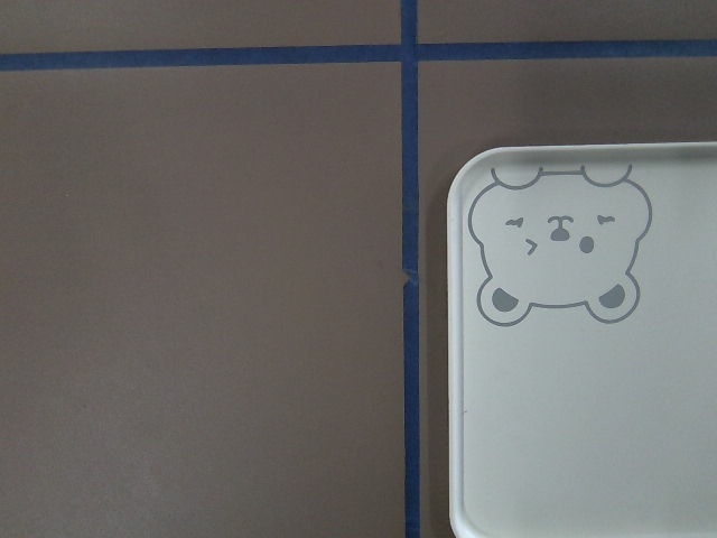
How far away from the viewer does the surface at (493, 287) sit, in inches? Return JSON. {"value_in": 12.9}
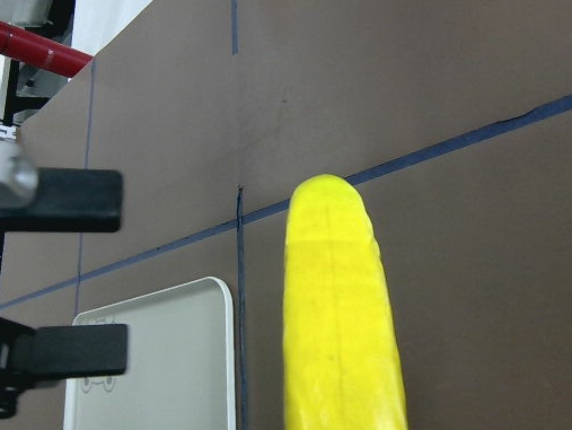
How far away from the viewer does the surface at (27, 194) sit, in inches? Return JSON. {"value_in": 8.8}
